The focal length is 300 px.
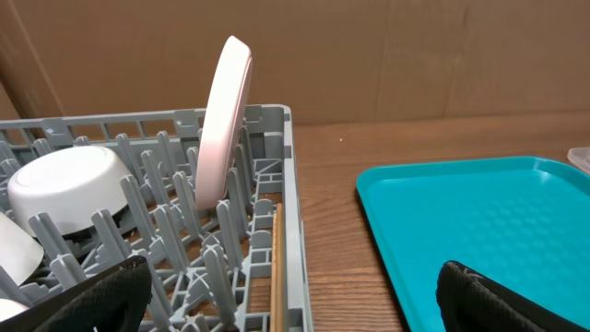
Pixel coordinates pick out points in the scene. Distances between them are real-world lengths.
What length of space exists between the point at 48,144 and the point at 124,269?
447mm

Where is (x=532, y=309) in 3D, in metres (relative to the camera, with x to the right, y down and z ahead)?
(0.051, 0.031, 0.064)

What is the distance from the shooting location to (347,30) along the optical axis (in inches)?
20.67

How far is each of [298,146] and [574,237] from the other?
0.381m

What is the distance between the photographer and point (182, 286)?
26.7 centimetres

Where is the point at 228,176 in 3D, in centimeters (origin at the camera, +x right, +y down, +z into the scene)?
(-6.4, 0.9, 28.3)

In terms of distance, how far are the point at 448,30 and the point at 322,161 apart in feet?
1.094

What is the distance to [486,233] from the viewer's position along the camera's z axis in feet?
1.069

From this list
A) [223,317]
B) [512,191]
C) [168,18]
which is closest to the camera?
[223,317]

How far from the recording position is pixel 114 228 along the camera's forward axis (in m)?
0.254

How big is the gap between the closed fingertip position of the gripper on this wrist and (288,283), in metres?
0.074

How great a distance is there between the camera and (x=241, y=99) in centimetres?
25.4

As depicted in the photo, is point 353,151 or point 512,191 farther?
point 353,151

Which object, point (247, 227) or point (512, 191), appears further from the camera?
point (512, 191)

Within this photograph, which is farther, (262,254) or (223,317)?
(262,254)

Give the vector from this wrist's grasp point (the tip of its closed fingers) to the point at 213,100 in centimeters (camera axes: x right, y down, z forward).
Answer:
(-6.4, -8.6, 14.0)

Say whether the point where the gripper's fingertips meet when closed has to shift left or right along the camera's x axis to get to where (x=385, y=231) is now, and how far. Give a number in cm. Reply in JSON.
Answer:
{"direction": "right", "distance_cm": 10.2}

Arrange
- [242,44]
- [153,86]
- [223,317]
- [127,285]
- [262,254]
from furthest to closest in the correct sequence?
[153,86] > [262,254] > [242,44] > [223,317] > [127,285]

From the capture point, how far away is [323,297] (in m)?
0.271

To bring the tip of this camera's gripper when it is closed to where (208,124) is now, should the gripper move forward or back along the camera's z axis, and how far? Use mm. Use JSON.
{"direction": "forward", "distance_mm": 142}

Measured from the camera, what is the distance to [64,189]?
0.916ft

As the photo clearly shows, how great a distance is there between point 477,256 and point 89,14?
0.660 m

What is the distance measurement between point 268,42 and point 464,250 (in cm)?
44.0

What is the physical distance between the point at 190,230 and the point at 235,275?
0.083 meters

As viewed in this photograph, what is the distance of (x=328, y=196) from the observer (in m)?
0.401

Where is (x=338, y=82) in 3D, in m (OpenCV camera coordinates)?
(0.081, -0.162, 0.573)

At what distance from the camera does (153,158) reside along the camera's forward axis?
34.1 cm
